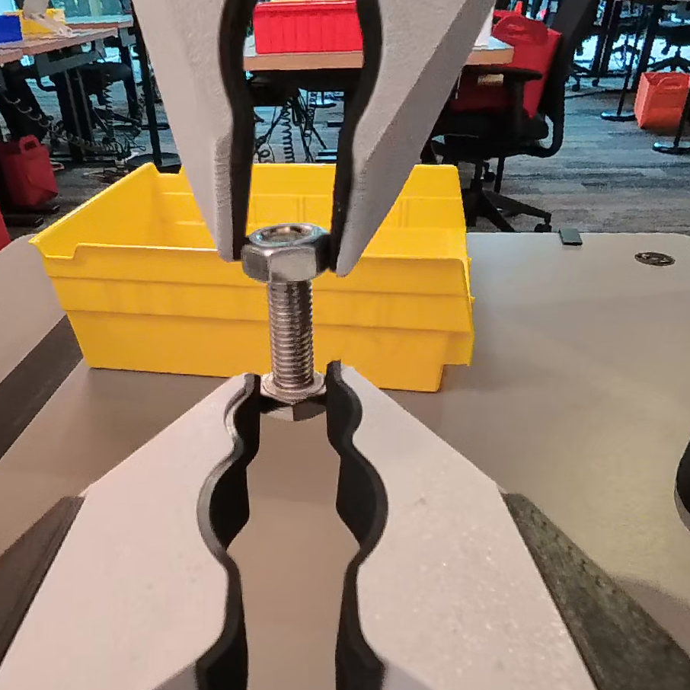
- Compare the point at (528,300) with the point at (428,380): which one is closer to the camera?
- The point at (428,380).
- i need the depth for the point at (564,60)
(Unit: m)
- 2.356 m.
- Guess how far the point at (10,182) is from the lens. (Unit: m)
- 3.153 m.
